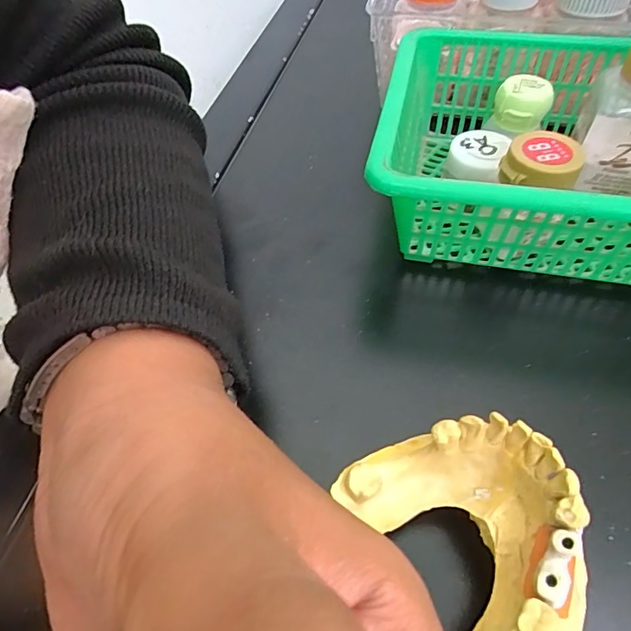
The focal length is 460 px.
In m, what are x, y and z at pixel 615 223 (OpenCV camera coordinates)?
(0.109, -0.034, 0.169)

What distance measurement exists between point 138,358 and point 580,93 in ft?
0.83

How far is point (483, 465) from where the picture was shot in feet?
0.46

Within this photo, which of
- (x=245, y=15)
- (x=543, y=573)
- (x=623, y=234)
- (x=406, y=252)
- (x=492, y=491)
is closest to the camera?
(x=543, y=573)

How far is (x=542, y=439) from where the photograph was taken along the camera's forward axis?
127mm

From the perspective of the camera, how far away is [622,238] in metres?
0.18

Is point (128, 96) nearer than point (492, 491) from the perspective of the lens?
No

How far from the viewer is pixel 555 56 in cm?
23.3

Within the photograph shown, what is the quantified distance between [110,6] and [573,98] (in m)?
0.23

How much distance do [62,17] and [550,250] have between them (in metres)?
0.22

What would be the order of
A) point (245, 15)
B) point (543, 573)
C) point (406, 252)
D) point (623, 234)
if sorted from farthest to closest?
point (245, 15)
point (406, 252)
point (623, 234)
point (543, 573)

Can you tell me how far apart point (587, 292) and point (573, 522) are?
0.13 meters

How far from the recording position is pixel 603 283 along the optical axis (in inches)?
8.16

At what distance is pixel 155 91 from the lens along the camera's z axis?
190 mm

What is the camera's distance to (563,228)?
177 millimetres

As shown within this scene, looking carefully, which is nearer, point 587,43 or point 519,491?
point 519,491

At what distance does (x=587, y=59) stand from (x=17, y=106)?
0.839 ft

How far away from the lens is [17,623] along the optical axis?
142 mm

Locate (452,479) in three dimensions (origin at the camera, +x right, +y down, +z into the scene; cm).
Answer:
(4.3, 5.2, 14.7)

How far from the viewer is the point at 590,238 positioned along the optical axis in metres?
0.18

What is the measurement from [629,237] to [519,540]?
120mm

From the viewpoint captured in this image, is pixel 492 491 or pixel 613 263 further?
pixel 613 263

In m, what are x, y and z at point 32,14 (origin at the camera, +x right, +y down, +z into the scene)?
(-0.109, -0.116, 0.179)
